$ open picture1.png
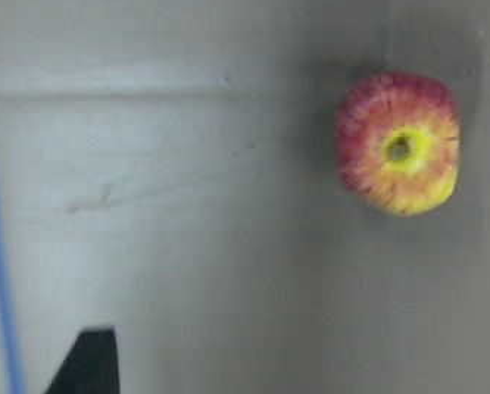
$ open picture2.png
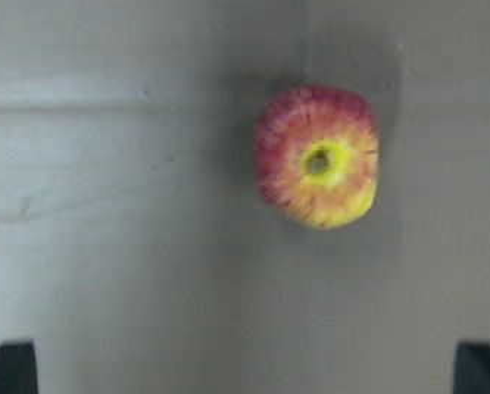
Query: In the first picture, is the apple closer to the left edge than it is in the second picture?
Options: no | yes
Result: no
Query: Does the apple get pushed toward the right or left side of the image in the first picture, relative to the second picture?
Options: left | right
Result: right
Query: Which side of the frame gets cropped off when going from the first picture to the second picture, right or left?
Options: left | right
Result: left
